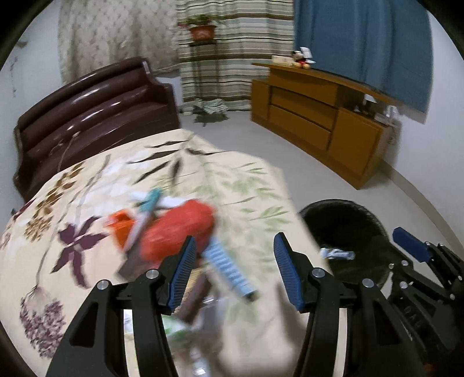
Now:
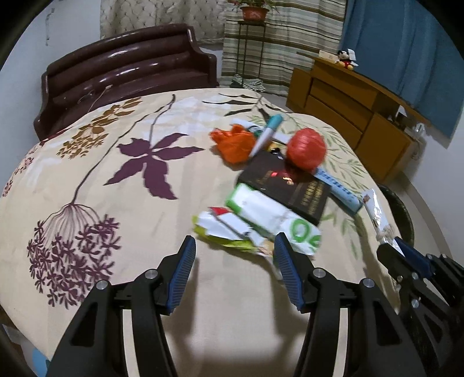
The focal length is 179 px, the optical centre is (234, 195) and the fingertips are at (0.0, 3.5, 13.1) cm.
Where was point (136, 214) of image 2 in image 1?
[69, 300]
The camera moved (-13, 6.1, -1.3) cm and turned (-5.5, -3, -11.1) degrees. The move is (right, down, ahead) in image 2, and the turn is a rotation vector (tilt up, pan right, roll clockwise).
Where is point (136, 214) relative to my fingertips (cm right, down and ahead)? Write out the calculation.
In image 1: (69, 300)
Lens distortion: too large to triangulate
Estimated depth: about 15.3 cm
Right of the camera: about -9.5 cm
Down from the camera: about 1.9 cm
From the fingertips = (right, down, depth) - fingertips = (-9.5, 1.9, 15.3) - (0.0, 3.5, 13.1) = (-9.5, -1.6, 2.2) cm
Is that point where the fingertips would close? no
